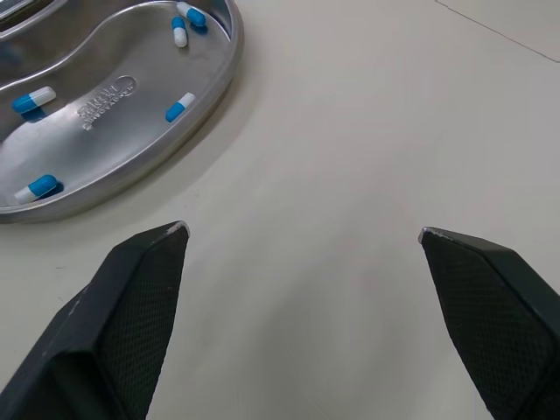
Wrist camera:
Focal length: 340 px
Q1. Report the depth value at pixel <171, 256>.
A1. Pixel <171, 256> appears at a camera distance of 8.7 cm.

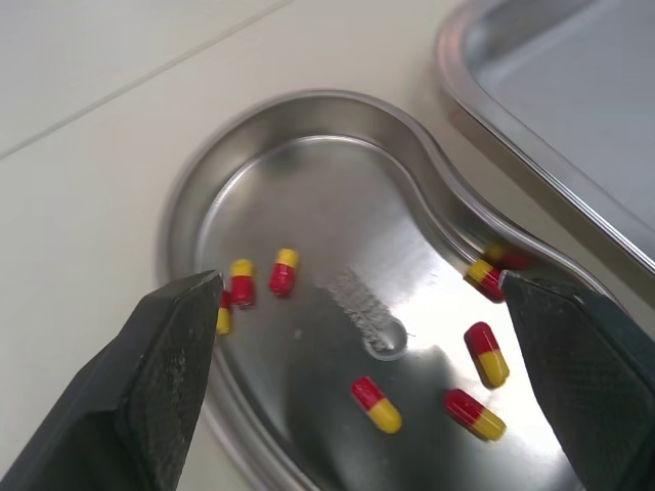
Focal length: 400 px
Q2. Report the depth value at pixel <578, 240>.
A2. Pixel <578, 240> appears at a camera distance of 14.6 cm.

